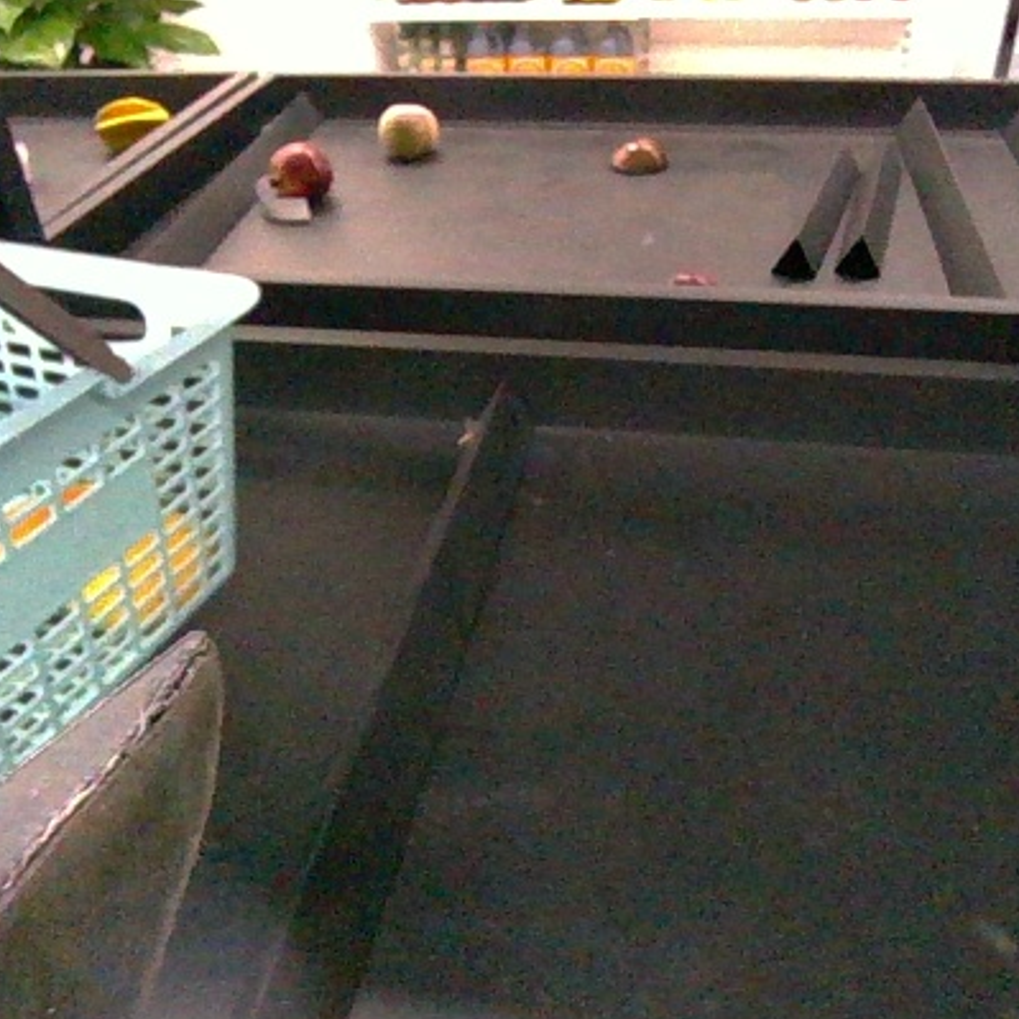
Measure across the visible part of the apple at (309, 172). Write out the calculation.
Physical size ≈ 8.4 cm
Endpoints: (269, 162), (333, 178)
Apparent size = √((333 - 269)² + (178 - 162)²) = 66 px
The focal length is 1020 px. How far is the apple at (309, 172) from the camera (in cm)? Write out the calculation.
Depth = focal length × physical size / apparent size = 1020 × 8.4 / 66 = 129.8 cm
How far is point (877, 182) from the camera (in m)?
1.261
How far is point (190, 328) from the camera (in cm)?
50.9
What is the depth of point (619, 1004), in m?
0.469
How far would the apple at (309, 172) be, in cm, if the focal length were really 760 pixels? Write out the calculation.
Depth = focal length × physical size / apparent size = 760 × 8.4 / 66 = 96.7 cm
